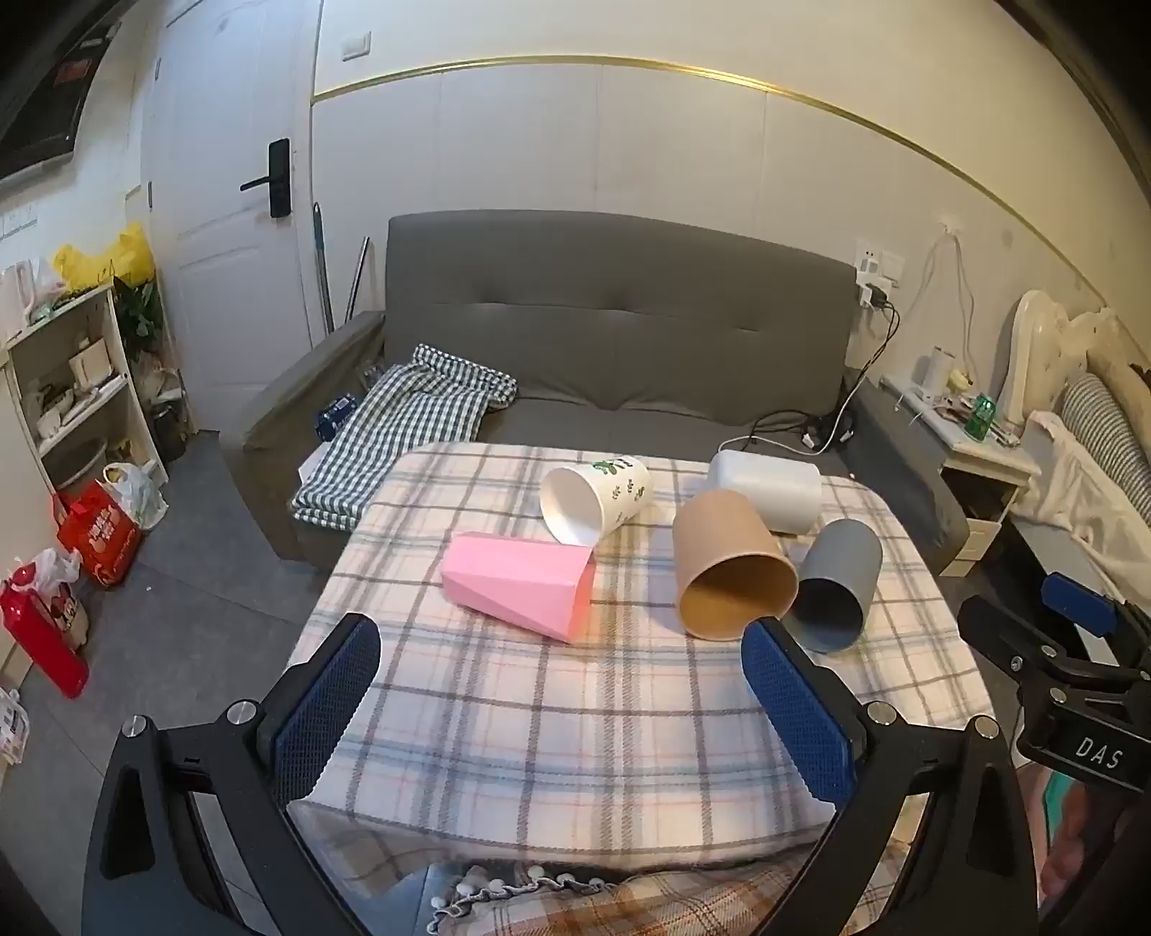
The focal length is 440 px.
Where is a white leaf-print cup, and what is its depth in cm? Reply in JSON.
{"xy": [598, 497], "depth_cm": 33.2}
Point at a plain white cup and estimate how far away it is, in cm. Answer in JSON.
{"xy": [765, 489], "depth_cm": 36.0}
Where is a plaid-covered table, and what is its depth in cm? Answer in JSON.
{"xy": [575, 720], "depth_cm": 24.8}
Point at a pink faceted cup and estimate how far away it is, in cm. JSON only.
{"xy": [519, 587], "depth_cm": 27.1}
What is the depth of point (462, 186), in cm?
87.9
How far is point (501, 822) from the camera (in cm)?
19.2
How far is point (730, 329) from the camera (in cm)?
89.6
